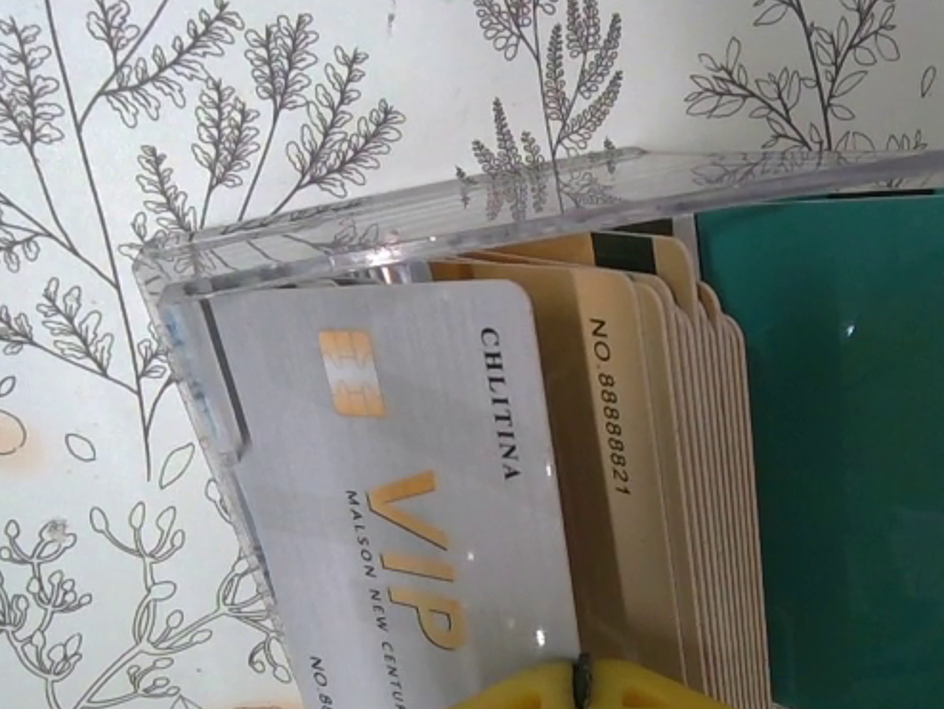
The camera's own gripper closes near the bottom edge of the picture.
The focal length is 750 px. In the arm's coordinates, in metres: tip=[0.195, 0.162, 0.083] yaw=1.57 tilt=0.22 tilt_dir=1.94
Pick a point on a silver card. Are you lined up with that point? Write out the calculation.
Silver card: pixel (411, 513)
Where the gripper would land: (567, 666)
Offset right in the image ~ -0.018 m
Offset up in the image ~ 0.020 m
Image right, in the arm's axes = (cos(yaw), sin(yaw)) = (cos(1.57), sin(1.57)) = (0.001, 1.000)
Image up, in the arm's axes = (-sin(yaw), cos(yaw)) = (-1.000, 0.001)
Move = offset right * image right + offset up * image up = -0.018 * (0.001, 1.000) + 0.020 * (-1.000, 0.001) = (-0.020, -0.018) m
Goal = tip + move = (0.195, 0.162) + (-0.020, -0.018) = (0.175, 0.144) m
Length of the move = sqrt((-0.020)**2 + (-0.018)**2) = 0.027 m
Lined up (within 0.02 m)? 0.027 >= 0.02, so no
